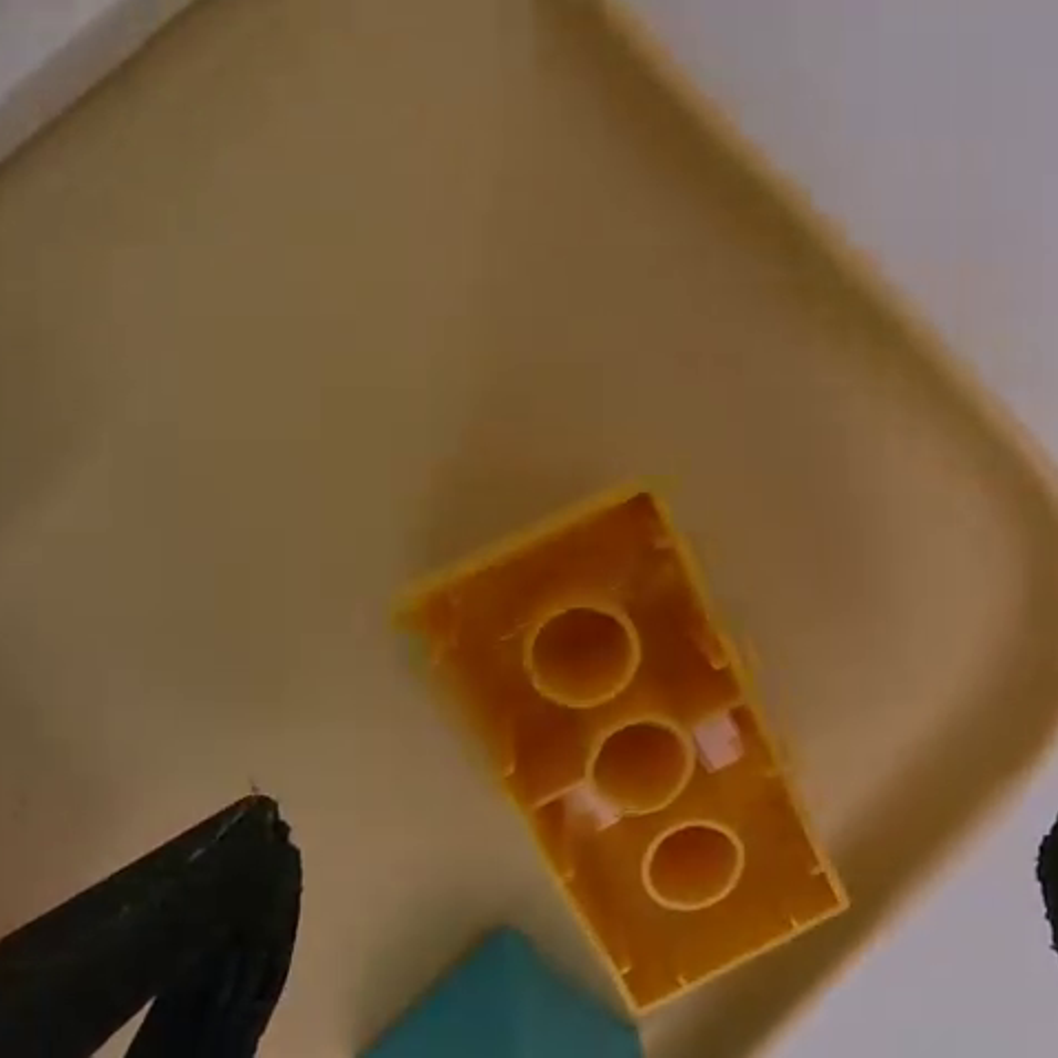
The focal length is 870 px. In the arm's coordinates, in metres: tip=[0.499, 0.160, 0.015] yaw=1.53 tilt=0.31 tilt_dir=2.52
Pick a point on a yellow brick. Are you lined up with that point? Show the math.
Yellow brick: at (643, 767)
Where the gripper would land: (646, 802)
Gap right in the picture: about 0.000 m
Gap up in the picture: about 0.004 m
Picture right, in the arm's axes = (cos(yaw), sin(yaw)) = (cos(1.53), sin(1.53)) = (0.041, 0.999)
Picture up, in the arm's axes = (-sin(yaw), cos(yaw)) = (-0.999, 0.041)
Move = gap right * picture right + gap up * picture up = 0.000 * (0.041, 0.999) + 0.004 * (-0.999, 0.041) = (-0.004, 0.000) m
New position = tip + move = (0.499, 0.160) + (-0.004, 0.000) = (0.495, 0.160) m
Length of the move = sqrt((-0.004)^2 + 0.000^2) = 0.004 m
Lined up (within 0.02 m)? 0.004 < 0.02, so yes
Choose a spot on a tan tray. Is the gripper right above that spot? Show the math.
Tan tray: at (1003, 429)
Where the gripper would land: (646, 802)
Gap right in the picture: about 0.054 m
Gap up in the picture: about 0.042 m
Picture right, in the arm's axes = (cos(yaw), sin(yaw)) = (cos(1.53), sin(1.53)) = (0.041, 0.999)
Picture up, in the arm's axes = (-sin(yaw), cos(yaw)) = (-0.999, 0.041)
Move = gap right * picture right + gap up * picture up = 0.054 * (0.041, 0.999) + 0.042 * (-0.999, 0.041) = (-0.040, 0.056) m
New position = tip + move = (0.499, 0.160) + (-0.040, 0.056) = (0.459, 0.216) m
Length of the move = sqrt((-0.040)^2 + 0.056^2) = 0.069 m
Lined up (within 0.02 m)? 0.069 >= 0.02, so no
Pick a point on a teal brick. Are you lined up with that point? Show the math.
Teal brick: at (502, 1014)
Where the gripper would land: (646, 802)
Gap right in the picture: about -0.018 m
Gap up in the picture: about -0.038 m
Picture right, in the arm's axes = (cos(yaw), sin(yaw)) = (cos(1.53), sin(1.53)) = (0.041, 0.999)
Picture up, in the arm's axes = (-sin(yaw), cos(yaw)) = (-0.999, 0.041)
Move = gap right * picture right + gap up * picture up = -0.018 * (0.041, 0.999) + (-0.038) * (-0.999, 0.041) = (0.037, -0.020) m
New position = tip + move = (0.499, 0.160) + (0.037, -0.020) = (0.536, 0.140) m
Length of the move = sqrt(0.037^2 + (-0.020)^2) = 0.042 m
Lined up (within 0.02 m)? 0.042 >= 0.02, so no
